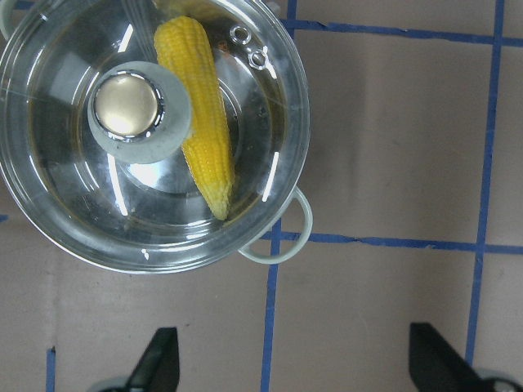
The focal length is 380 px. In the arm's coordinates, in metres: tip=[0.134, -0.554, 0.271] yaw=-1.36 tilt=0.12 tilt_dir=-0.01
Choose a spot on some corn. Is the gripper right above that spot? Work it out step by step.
Corn: at (182, 45)
Where the gripper would land: (272, 263)
Gap right in the image ≈ -0.073 m
Gap up in the image ≈ 0.189 m
Image right, in the arm's axes = (cos(yaw), sin(yaw)) = (cos(-1.36), sin(-1.36)) = (0.209, -0.978)
Image up, in the arm's axes = (-sin(yaw), cos(yaw)) = (0.978, 0.209)
Move = gap right · image right + gap up · image up = -0.073 · (0.209, -0.978) + 0.189 · (0.978, 0.209) = (0.170, 0.111) m
Goal = tip + move = (0.134, -0.554) + (0.170, 0.111) = (0.304, -0.443) m
Length of the move = √(0.170² + 0.111²) = 0.203 m
Lined up (within 0.02 m)? 0.203 ≥ 0.02, so no
